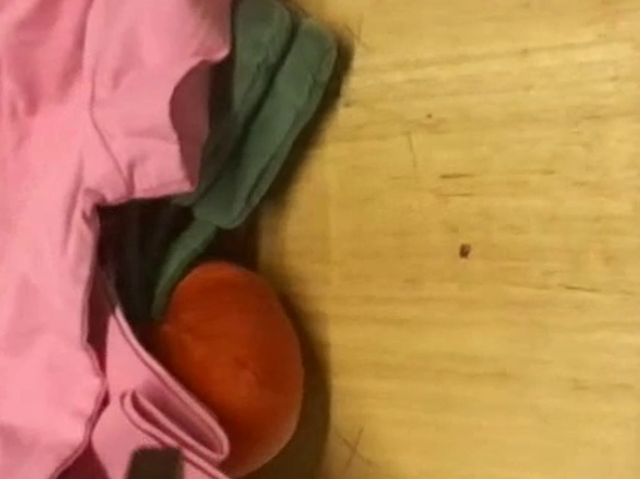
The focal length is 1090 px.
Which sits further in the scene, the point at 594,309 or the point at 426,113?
the point at 426,113

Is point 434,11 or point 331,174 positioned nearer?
point 434,11

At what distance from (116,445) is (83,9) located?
17.2 cm

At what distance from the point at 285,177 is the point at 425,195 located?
0.058m

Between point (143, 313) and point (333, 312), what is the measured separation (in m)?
0.068

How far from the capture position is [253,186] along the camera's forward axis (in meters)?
0.376

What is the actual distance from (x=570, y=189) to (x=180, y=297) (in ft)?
0.428

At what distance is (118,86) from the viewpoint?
353 millimetres

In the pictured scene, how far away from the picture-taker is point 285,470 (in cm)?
40.7

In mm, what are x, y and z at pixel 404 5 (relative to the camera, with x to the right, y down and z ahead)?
(27, -75, 362)

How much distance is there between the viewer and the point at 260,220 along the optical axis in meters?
0.404

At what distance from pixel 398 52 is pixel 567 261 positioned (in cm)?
8.9

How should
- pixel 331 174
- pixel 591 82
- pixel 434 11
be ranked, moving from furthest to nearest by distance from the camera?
pixel 331 174 > pixel 434 11 > pixel 591 82

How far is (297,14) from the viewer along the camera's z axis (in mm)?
369

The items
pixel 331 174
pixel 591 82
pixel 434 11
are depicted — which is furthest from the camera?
pixel 331 174

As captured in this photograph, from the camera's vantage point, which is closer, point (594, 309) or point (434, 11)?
point (594, 309)

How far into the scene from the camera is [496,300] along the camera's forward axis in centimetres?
35.0

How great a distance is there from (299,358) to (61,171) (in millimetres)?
103

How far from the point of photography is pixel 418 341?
14.49 inches

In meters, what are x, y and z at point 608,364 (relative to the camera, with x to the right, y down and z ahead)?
(0.086, 0.038, 0.329)

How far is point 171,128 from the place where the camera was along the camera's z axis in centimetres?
34.1

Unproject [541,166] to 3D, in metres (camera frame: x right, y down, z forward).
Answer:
(0.067, -0.022, 0.338)

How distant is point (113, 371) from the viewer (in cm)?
34.5
